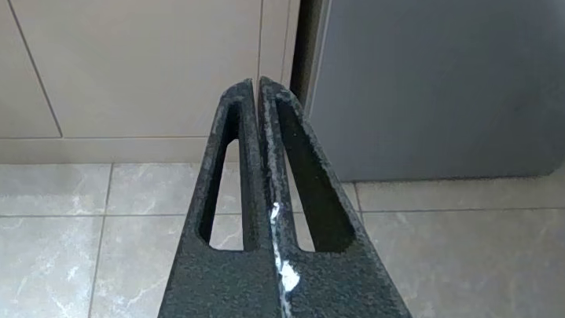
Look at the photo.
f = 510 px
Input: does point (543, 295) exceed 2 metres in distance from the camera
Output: no
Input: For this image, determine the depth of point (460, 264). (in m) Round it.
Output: around 1.19 metres
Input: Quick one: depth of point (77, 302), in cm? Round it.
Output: around 103 centimetres
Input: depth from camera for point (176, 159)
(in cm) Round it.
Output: around 126 centimetres
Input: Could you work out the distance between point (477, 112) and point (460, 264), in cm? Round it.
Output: around 33 centimetres
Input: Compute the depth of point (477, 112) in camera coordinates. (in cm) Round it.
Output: around 110 centimetres
